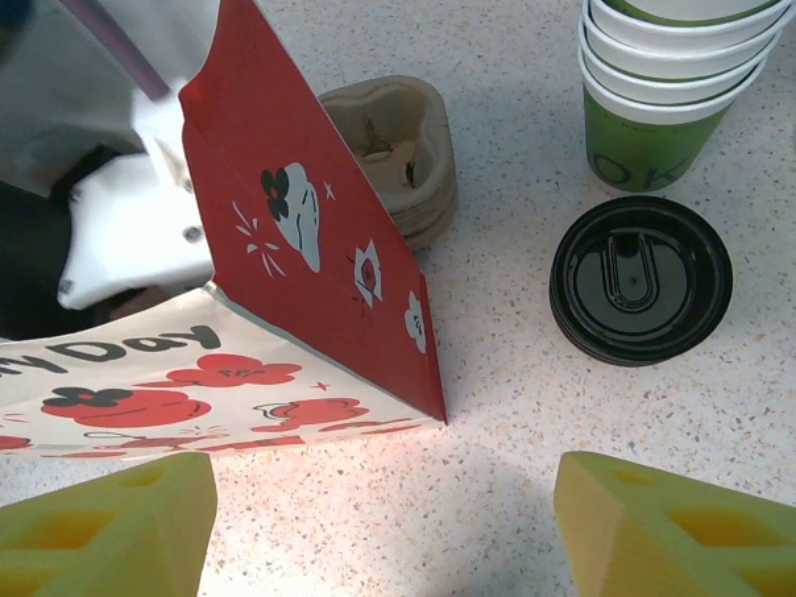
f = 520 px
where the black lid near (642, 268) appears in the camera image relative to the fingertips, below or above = Above
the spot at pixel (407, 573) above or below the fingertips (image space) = Below
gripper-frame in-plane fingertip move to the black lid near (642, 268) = Right by 14.9 cm, down by 4.8 cm
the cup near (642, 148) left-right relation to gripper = Right
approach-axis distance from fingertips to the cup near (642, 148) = 22.9 cm
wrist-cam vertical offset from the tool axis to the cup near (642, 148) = Up by 1.3 cm
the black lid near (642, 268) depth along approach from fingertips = 19.8 cm
